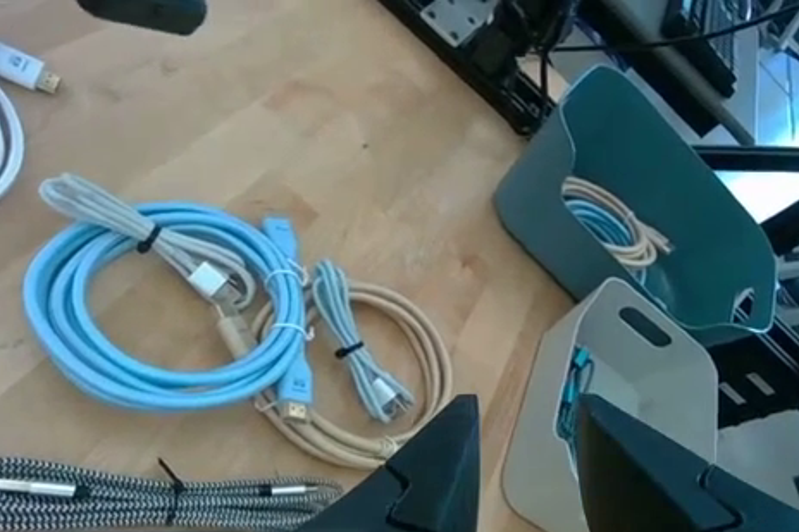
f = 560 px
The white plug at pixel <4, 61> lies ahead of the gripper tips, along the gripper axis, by 25 cm.
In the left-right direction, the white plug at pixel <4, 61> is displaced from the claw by 28 cm to the left.
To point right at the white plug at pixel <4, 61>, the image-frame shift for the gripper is up.
